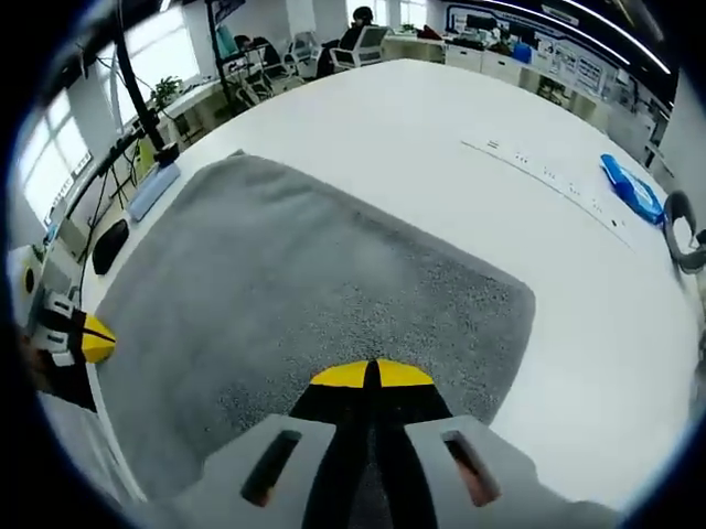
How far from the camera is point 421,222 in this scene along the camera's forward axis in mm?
179

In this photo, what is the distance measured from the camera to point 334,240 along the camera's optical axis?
165 mm

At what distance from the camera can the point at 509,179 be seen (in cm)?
20.7

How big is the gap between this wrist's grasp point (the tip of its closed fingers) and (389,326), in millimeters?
17

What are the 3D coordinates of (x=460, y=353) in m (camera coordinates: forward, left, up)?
(0.112, -0.052, -0.052)

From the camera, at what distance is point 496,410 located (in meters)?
0.096

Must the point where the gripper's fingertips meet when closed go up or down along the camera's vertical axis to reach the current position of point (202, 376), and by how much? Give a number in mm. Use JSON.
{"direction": "down", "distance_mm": 25}

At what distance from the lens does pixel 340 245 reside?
162mm

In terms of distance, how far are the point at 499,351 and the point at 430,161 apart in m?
0.194

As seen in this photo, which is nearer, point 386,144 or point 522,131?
point 386,144

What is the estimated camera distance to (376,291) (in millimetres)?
139

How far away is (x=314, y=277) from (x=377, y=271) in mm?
41

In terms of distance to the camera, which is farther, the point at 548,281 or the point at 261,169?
the point at 261,169

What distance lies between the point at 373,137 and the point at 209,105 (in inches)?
101.62

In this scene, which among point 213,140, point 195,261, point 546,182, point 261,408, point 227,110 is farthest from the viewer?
point 227,110

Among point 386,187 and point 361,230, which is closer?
point 361,230

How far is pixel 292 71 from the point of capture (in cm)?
244.9

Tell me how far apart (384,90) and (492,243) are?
39.1 centimetres

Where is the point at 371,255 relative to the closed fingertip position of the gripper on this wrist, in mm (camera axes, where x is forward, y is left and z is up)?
(27, 7, 57)

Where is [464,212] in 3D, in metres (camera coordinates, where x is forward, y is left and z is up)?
(0.183, -0.085, 0.039)

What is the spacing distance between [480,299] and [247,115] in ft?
1.736

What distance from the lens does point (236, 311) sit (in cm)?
13.9

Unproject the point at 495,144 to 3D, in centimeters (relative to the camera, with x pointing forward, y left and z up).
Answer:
(24.7, -17.3, 14.9)

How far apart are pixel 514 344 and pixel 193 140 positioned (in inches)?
139.64

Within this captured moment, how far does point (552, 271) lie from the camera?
144 millimetres

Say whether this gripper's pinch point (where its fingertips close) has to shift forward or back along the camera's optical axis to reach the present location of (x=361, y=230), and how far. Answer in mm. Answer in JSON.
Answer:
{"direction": "forward", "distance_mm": 39}

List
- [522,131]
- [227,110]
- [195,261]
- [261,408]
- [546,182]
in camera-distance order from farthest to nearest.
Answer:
[227,110]
[522,131]
[546,182]
[195,261]
[261,408]
